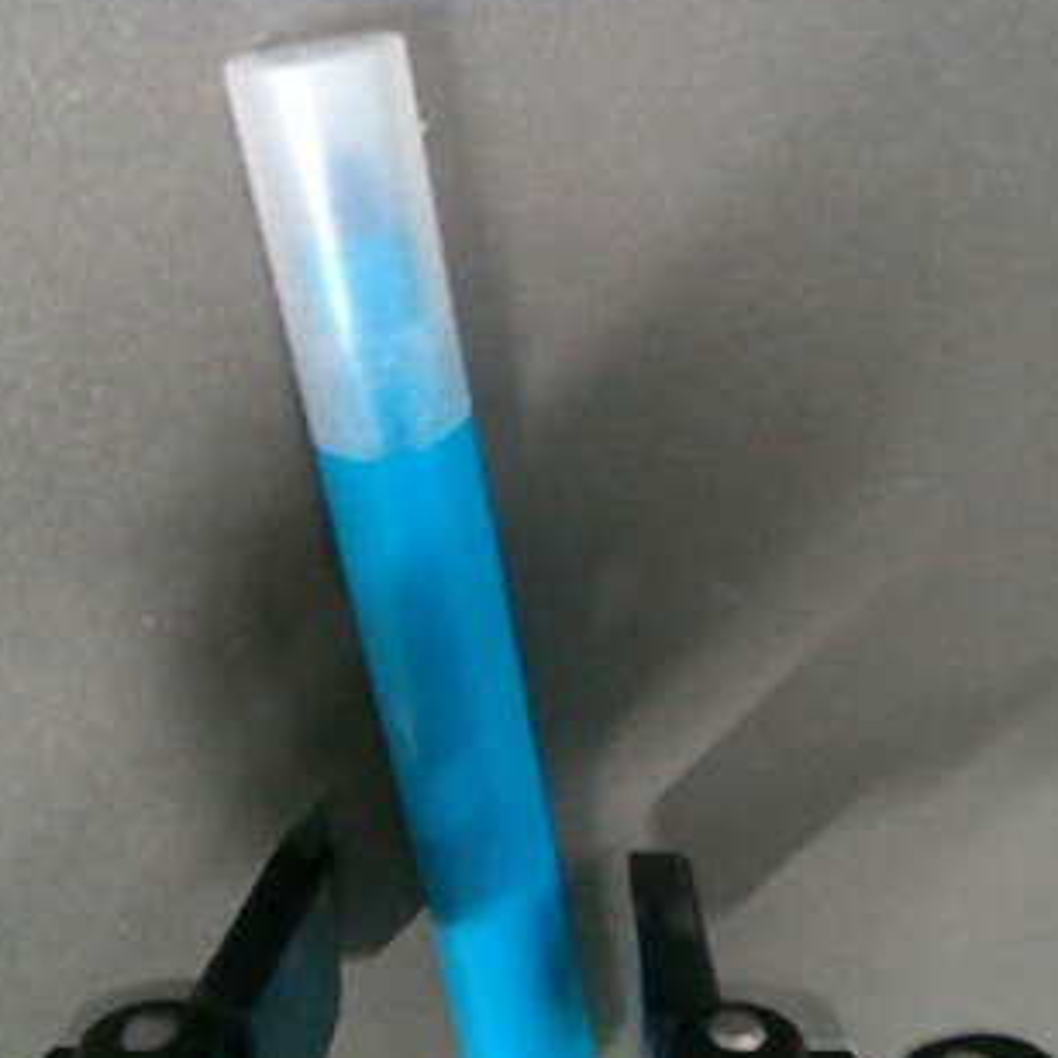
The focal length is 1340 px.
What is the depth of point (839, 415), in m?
0.14
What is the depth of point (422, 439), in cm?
12.1
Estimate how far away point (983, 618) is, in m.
0.15
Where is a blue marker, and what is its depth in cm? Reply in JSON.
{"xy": [325, 108], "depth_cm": 10.8}
